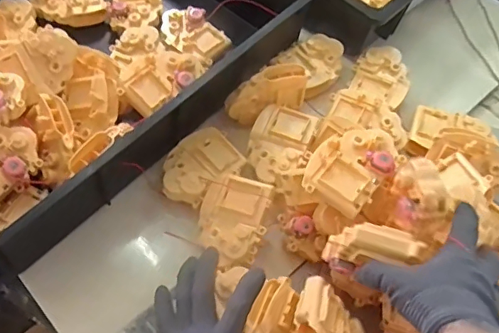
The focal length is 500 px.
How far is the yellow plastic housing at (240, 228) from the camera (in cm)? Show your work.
Edges: (230, 174), (230, 268)
True size ≈ 9.9 cm
Apparent size = 268 − 174 = 94 px
Distance from the camera = focal length × true size ÷ apparent size = 500 × 9.9 ÷ 94 = 52.7 cm
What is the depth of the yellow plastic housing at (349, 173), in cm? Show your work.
Edges: (380, 129), (321, 201)
True size ≈ 9.0 cm
Apparent size = √((380 − 321)² + (201 − 129)²) = 93 px
Distance from the camera = focal length × true size ÷ apparent size = 500 × 9.0 ÷ 93 = 48.4 cm
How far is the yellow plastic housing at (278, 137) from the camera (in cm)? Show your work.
Edges: (291, 109), (262, 181)
True size ≈ 9.0 cm
Apparent size = √((291 − 262)² + (181 − 109)²) = 78 px
Distance from the camera = focal length × true size ÷ apparent size = 500 × 9.0 ÷ 78 = 57.7 cm
